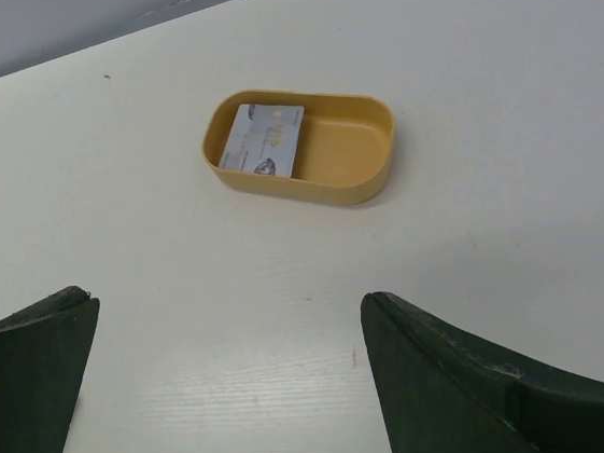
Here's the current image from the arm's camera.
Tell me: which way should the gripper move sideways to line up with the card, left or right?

right

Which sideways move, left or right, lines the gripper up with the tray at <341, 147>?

right

